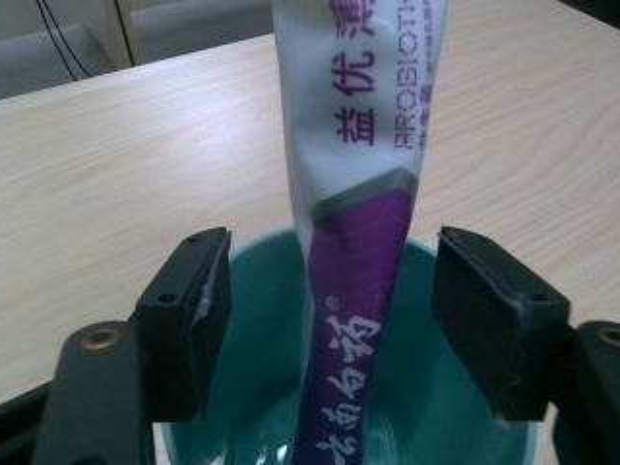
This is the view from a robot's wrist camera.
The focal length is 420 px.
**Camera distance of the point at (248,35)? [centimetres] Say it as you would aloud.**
One hundred fifty-eight centimetres

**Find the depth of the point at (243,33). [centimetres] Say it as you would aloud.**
One hundred fifty-nine centimetres

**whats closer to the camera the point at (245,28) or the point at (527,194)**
The point at (527,194)

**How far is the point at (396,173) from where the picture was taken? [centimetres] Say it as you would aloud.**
Eight centimetres

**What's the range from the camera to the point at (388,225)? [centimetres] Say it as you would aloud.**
Seven centimetres

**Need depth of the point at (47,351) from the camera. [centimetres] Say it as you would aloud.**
Nineteen centimetres

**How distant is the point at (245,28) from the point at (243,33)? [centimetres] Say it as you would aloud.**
Four centimetres

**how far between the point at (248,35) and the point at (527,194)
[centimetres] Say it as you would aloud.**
One hundred fifty-three centimetres

